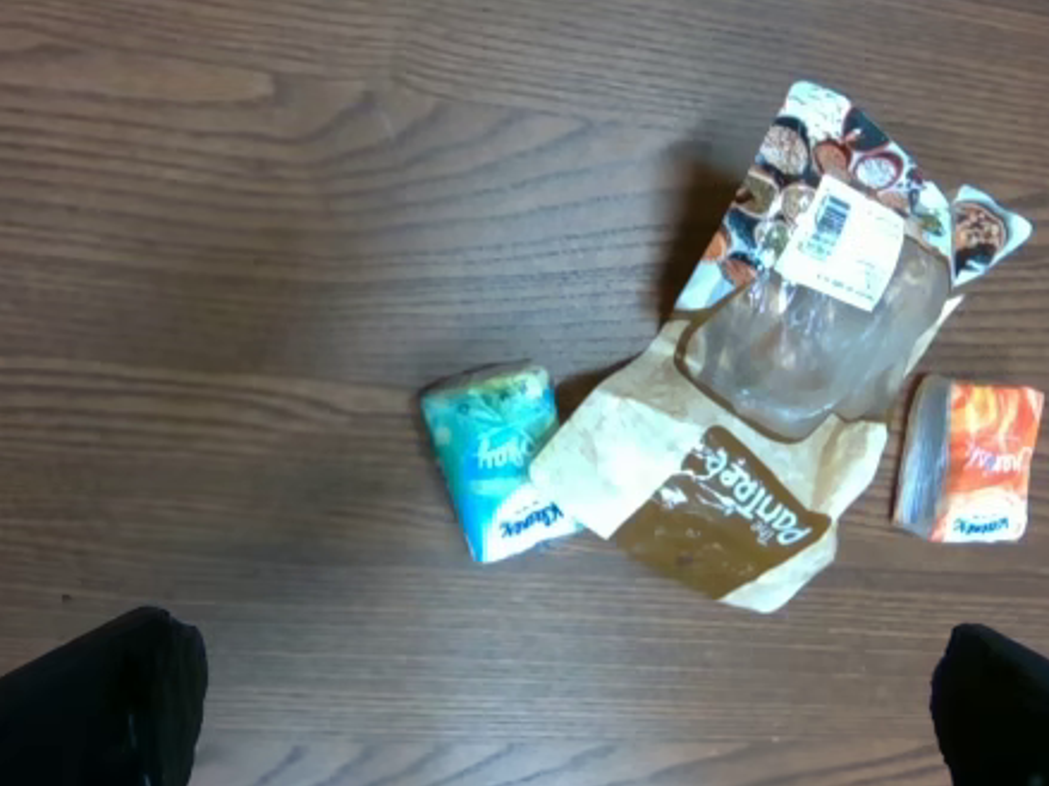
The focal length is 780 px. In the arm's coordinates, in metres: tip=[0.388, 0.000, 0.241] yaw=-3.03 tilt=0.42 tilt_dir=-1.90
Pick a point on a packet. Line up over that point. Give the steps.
Packet: at (488, 407)
Spot straight below the gripper: (457, 427)
Offset right in the image ~ 0.012 m
Offset up in the image ~ 0.008 m
Image right, in the arm's axes = (cos(yaw), sin(yaw)) = (cos(-3.03), sin(-3.03)) = (-0.994, -0.111)
Image up, in the arm's axes = (-sin(yaw), cos(yaw)) = (0.111, -0.994)
Move = offset right * image right + offset up * image up = 0.012 * (-0.994, -0.111) + 0.008 * (0.111, -0.994) = (-0.011, -0.009) m
Goal = tip + move = (0.388, 0.000) + (-0.011, -0.009) = (0.377, -0.009) m
Length of the move = sqrt((-0.011)**2 + (-0.009)**2) = 0.014 m
Lined up to begin with (within 0.02 m)? 0.014 < 0.02, so yes
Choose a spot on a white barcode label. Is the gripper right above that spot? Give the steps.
White barcode label: at (837, 259)
Spot straight below the gripper: (457, 427)
Offset right in the image ~ 0.141 m
Offset up in the image ~ 0.067 m
Image right, in the arm's axes = (cos(yaw), sin(yaw)) = (cos(-3.03), sin(-3.03)) = (-0.994, -0.111)
Image up, in the arm's axes = (-sin(yaw), cos(yaw)) = (0.111, -0.994)
Move = offset right * image right + offset up * image up = 0.141 * (-0.994, -0.111) + 0.067 * (0.111, -0.994) = (-0.133, -0.082) m
Goal = tip + move = (0.388, 0.000) + (-0.133, -0.082) = (0.255, -0.082) m
Length of the move = sqrt((-0.133)**2 + (-0.082)**2) = 0.156 m
Lined up (within 0.02 m)? 0.156 >= 0.02, so no
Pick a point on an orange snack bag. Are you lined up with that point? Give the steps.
Orange snack bag: at (971, 438)
Spot straight below the gripper: (457, 427)
Offset right in the image ~ 0.229 m
Offset up in the image ~ -0.009 m
Image right, in the arm's axes = (cos(yaw), sin(yaw)) = (cos(-3.03), sin(-3.03)) = (-0.994, -0.111)
Image up, in the arm's axes = (-sin(yaw), cos(yaw)) = (0.111, -0.994)
Move = offset right * image right + offset up * image up = 0.229 * (-0.994, -0.111) + (-0.009) * (0.111, -0.994) = (-0.229, -0.016) m
Goal = tip + move = (0.388, 0.000) + (-0.229, -0.016) = (0.159, -0.016) m
Length of the move = sqrt((-0.229)**2 + (-0.016)**2) = 0.230 m
Lined up (within 0.02 m)? 0.230 >= 0.02, so no
